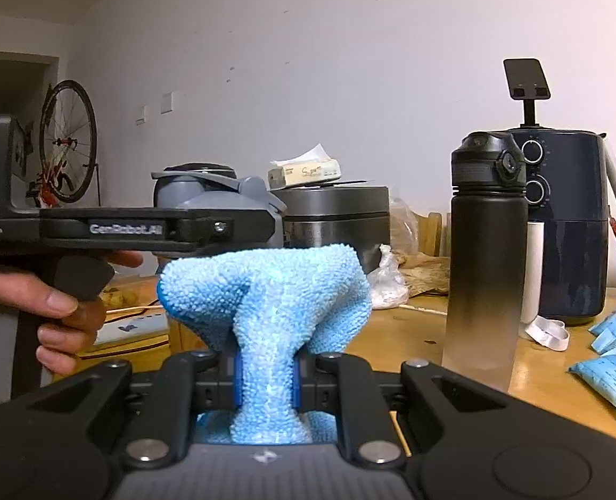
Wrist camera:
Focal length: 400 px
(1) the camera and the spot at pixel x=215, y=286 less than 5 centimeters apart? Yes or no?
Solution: No
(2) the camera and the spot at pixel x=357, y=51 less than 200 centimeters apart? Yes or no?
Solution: Yes
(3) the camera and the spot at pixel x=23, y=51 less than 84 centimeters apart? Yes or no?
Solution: No
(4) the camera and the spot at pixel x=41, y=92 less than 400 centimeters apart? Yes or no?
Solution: Yes
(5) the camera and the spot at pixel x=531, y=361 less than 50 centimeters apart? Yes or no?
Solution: Yes
